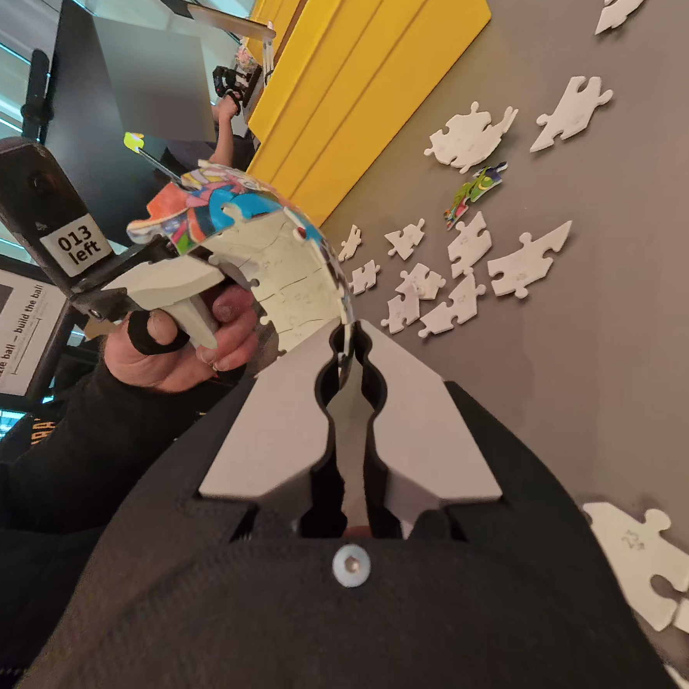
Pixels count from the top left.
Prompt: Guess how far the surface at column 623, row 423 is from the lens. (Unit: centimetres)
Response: Roughly 10.9 centimetres.

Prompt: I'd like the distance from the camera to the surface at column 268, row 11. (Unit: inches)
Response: The surface at column 268, row 11 sits about 47.8 inches away.

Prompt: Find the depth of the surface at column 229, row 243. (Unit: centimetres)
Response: The camera is 13.3 centimetres from the surface at column 229, row 243.

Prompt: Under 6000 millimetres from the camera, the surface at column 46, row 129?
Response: Yep

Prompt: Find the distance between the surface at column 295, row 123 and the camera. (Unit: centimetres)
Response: The camera is 29.2 centimetres from the surface at column 295, row 123.

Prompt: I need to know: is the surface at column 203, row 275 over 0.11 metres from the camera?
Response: Yep

